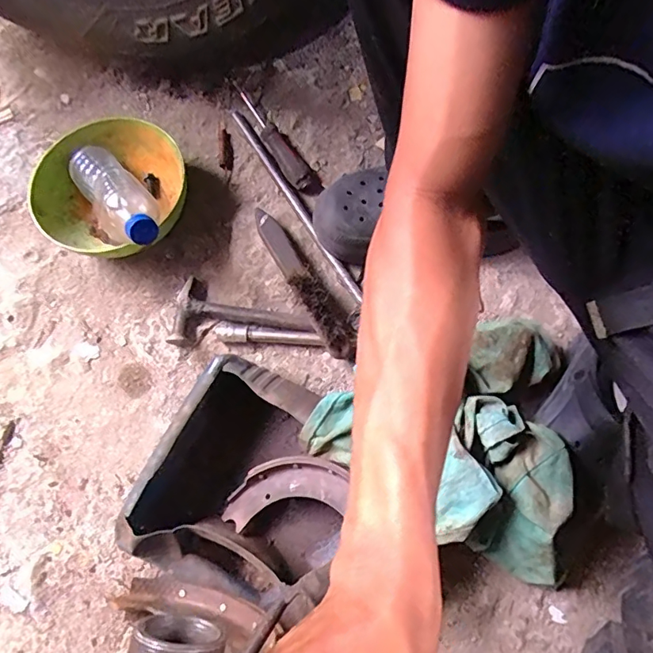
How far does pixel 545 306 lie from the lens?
628 millimetres

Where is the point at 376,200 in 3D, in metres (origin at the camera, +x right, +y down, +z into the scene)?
(0.061, -0.155, 0.604)

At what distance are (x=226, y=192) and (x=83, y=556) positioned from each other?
1.601 feet

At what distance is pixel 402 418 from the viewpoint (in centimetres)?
27.2

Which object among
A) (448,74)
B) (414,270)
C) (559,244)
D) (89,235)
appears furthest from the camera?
(89,235)

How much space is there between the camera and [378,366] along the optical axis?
28.9 centimetres

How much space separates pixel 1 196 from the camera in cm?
66.5

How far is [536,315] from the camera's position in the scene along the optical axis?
2.067 ft

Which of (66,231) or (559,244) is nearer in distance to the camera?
(559,244)

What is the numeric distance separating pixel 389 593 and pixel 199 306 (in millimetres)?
460

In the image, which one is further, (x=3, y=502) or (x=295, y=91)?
(x=295, y=91)

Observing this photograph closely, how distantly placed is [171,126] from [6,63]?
0.833 ft

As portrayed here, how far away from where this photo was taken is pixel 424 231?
0.970 feet

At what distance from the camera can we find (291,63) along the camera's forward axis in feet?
2.301

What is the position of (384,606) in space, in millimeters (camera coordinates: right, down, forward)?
(27, 130, 228)

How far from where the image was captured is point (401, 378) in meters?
0.280

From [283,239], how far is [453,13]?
0.406 metres

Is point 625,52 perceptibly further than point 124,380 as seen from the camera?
No

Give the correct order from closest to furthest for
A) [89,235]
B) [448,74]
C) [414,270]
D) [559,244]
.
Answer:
[448,74]
[414,270]
[559,244]
[89,235]

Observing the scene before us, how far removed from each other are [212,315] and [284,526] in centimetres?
27.2

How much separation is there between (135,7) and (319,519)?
620 millimetres

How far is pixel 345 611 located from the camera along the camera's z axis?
227 millimetres

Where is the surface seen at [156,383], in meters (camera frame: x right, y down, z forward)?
(-0.217, 0.073, 0.626)
